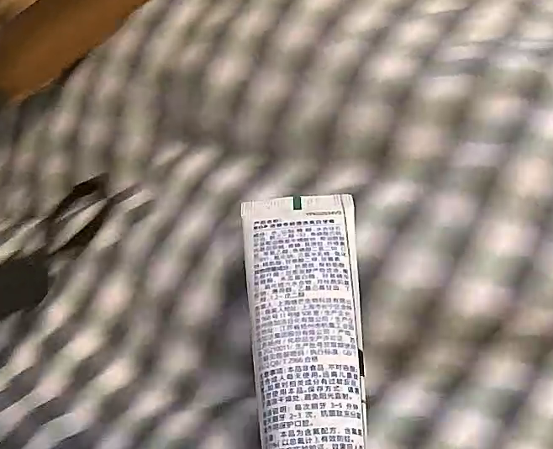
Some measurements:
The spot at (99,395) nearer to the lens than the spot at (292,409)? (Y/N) N
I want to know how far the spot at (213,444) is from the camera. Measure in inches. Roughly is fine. Roughly 5 in.
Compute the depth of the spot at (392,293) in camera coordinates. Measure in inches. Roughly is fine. 5 in or so.
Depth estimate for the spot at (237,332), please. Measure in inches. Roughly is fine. I'd say 5 in.
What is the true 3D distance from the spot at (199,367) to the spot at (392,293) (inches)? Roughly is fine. ~2 in
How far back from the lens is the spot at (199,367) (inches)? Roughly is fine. Roughly 5 in from the viewpoint.
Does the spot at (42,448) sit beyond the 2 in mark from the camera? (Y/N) Y
